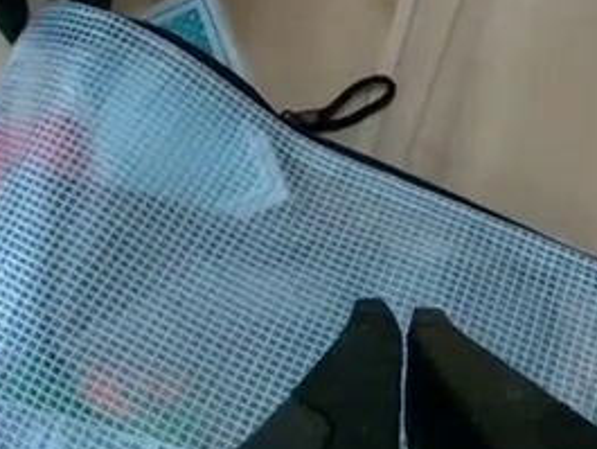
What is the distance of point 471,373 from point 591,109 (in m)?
0.21

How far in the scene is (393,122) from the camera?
0.27 meters

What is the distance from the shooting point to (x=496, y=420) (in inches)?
2.72

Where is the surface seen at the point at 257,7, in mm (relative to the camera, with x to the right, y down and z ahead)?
(-16, -85, 287)

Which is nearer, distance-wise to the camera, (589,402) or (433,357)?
(433,357)

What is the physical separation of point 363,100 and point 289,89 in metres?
0.03

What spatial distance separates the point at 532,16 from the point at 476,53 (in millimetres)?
26

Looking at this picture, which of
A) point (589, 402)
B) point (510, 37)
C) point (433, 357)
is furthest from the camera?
point (510, 37)

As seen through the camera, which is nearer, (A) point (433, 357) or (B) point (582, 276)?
(A) point (433, 357)

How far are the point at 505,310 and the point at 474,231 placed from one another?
0.092 feet

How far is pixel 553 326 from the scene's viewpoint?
23.0cm

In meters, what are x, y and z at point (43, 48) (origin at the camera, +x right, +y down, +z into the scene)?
(-0.086, -0.060, 0.250)

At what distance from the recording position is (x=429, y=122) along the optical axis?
0.27 meters

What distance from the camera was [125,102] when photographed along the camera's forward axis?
0.788 feet

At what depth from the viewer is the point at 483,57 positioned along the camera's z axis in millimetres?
271

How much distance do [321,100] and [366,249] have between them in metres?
0.07

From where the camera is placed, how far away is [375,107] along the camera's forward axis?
273 millimetres

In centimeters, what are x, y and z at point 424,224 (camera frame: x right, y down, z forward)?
(4.3, 0.0, 24.3)

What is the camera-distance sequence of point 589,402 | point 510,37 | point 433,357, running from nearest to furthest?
point 433,357
point 589,402
point 510,37

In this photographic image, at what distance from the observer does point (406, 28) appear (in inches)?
10.90

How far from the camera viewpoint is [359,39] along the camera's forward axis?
0.28 m
